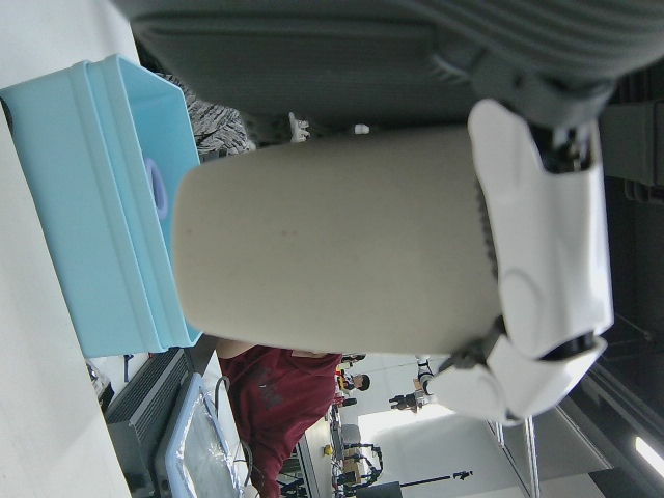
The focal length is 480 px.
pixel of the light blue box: column 105, row 208
